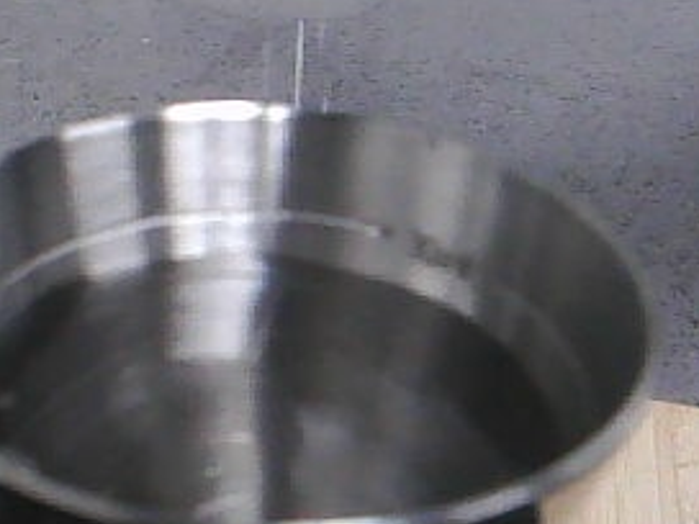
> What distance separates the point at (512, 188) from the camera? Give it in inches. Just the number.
4.4
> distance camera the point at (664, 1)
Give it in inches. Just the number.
24.3
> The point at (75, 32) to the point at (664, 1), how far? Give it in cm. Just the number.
28.3
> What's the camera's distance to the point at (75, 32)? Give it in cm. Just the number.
53.2
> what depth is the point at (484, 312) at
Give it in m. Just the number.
0.110
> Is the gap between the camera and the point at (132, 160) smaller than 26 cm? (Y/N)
Y
